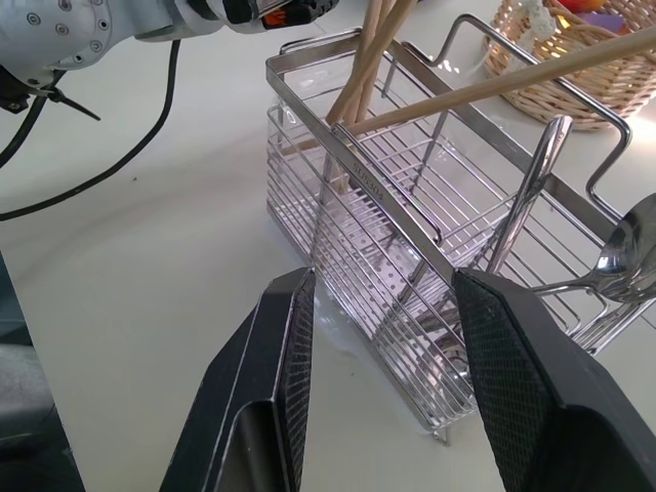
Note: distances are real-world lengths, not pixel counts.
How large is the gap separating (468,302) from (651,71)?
53.6 cm

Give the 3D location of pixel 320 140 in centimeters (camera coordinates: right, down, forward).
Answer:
(-0.1, -5.4, 20.5)

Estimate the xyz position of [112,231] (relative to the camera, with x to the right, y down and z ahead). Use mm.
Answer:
(-162, -13, 310)

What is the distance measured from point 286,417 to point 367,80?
0.244 m

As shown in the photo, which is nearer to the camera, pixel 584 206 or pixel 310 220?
pixel 584 206

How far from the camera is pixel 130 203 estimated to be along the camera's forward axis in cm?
32.5

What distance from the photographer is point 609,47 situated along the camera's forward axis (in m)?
0.165

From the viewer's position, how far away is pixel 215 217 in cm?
33.1

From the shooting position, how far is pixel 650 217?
0.488 ft

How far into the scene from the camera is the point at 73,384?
247 millimetres

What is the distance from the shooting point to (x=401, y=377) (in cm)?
27.2

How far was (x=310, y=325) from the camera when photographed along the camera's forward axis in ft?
0.298

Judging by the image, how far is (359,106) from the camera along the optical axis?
269 millimetres

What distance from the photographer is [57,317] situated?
10.60 inches

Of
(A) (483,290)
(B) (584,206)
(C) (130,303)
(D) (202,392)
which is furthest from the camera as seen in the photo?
(C) (130,303)

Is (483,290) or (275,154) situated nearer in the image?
(483,290)

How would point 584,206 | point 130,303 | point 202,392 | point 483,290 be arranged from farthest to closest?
point 130,303, point 584,206, point 483,290, point 202,392

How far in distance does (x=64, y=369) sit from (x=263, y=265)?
14.6 centimetres

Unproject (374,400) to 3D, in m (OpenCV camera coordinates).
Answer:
(0.034, 0.100, 0.264)

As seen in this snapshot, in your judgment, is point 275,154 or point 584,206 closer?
point 584,206

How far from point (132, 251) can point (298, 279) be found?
256 millimetres

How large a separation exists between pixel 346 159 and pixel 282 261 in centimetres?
14.2
